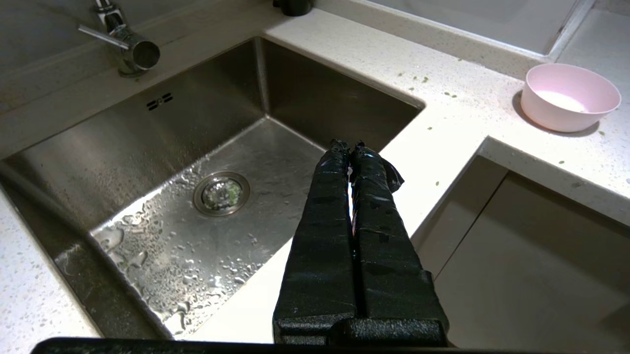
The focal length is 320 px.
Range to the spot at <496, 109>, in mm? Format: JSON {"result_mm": 475}
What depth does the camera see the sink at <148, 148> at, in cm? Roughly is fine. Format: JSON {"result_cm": 62}
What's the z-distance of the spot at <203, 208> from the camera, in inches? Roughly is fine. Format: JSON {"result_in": 25}
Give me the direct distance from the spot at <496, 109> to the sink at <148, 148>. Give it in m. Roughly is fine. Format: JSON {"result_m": 0.61}
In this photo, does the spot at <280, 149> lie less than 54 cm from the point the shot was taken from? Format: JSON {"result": false}
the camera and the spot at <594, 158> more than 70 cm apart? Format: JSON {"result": false}
